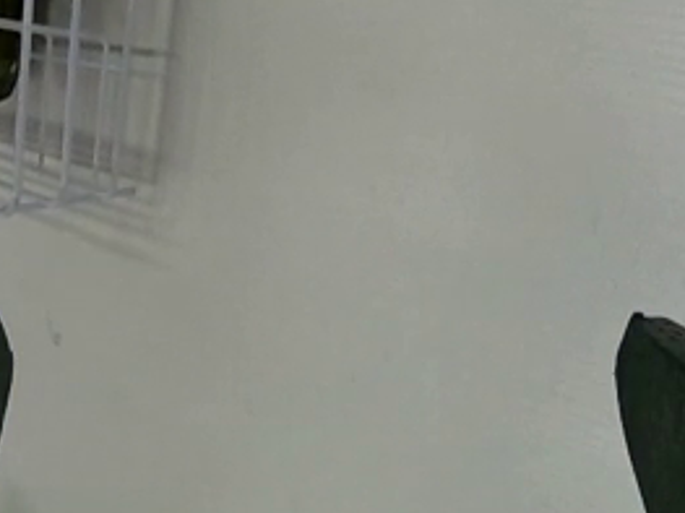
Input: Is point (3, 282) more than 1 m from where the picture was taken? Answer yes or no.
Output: no
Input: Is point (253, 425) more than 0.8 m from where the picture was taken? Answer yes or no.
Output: no
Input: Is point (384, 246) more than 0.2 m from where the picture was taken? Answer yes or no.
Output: yes
